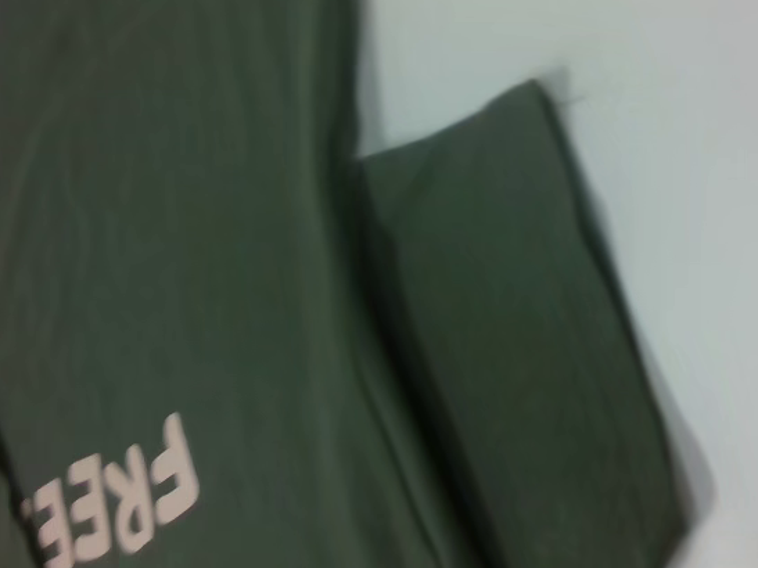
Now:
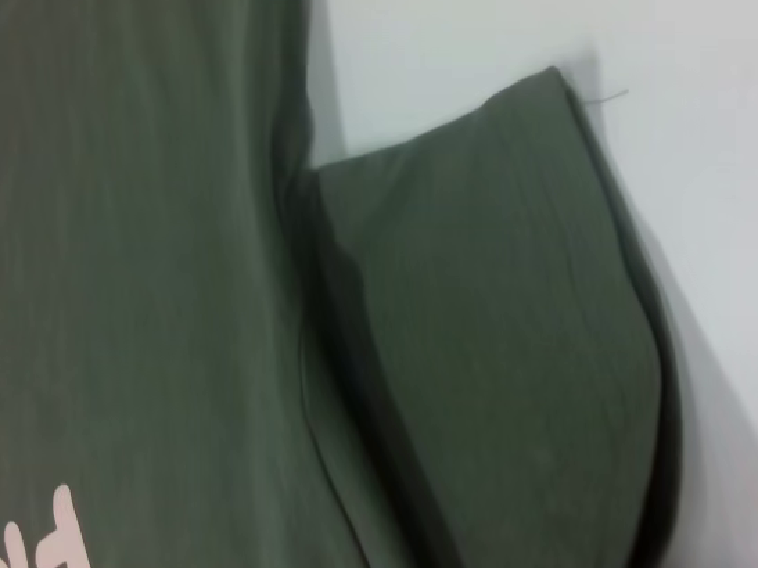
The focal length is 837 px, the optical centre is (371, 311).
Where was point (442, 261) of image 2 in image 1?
[454, 230]
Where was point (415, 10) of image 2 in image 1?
[435, 35]
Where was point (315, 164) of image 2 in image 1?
[361, 155]
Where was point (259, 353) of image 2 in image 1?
[319, 305]
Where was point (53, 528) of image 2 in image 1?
[166, 447]
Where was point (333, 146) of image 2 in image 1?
[376, 136]
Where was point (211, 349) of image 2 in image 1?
[284, 304]
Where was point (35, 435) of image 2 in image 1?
[150, 377]
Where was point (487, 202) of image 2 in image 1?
[486, 184]
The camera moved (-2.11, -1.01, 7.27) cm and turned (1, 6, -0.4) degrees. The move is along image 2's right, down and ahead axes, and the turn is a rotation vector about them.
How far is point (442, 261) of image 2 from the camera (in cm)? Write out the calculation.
Match in image 1: (454, 230)
Lens distortion: small
Corrected for the turn = (454, 230) rotated by (-1, -6, 0.4) degrees = (367, 245)
Disparity in x = 367 - 442 = -75 px
Pixels from centre = 367 - 371 = -4 px
Depth = (focal length * move right - pixels from centre * move ahead) / disparity = (837 * (-2.11) - (-4) * 7.27) / (-75) = (-1766.07 - (-29.08)) / (-75) = -1736.99 / (-75) = 23.2 cm
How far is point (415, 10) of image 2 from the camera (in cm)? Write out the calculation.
Match in image 1: (435, 35)
Lens distortion: small
Corrected for the turn = (435, 35) rotated by (-1, -6, 0.4) degrees = (349, 52)
Disparity in x = 349 - 415 = -66 px
Pixels from centre = 349 - 371 = -22 px
Depth = (focal length * move right - pixels from centre * move ahead) / disparity = (837 * (-2.11) - (-22) * 7.27) / (-66) = (-1766.07 - (-159.94)) / (-66) = -1606.13 / (-66) = 24.3 cm
